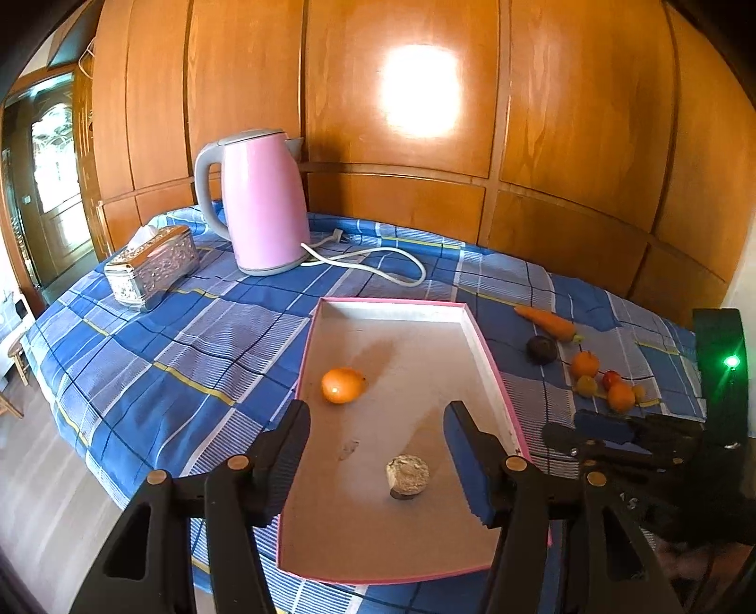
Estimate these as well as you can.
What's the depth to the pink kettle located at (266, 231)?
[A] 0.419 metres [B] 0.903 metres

A

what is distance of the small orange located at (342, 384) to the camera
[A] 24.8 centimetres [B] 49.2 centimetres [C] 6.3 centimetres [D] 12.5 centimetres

A

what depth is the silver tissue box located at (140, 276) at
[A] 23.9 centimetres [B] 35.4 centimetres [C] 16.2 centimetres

B

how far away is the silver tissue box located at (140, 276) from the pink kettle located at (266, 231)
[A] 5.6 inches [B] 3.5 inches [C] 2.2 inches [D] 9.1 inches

D

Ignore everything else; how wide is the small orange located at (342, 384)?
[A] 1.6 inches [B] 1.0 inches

A

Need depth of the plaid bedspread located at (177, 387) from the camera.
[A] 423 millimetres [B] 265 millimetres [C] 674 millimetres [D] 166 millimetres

B

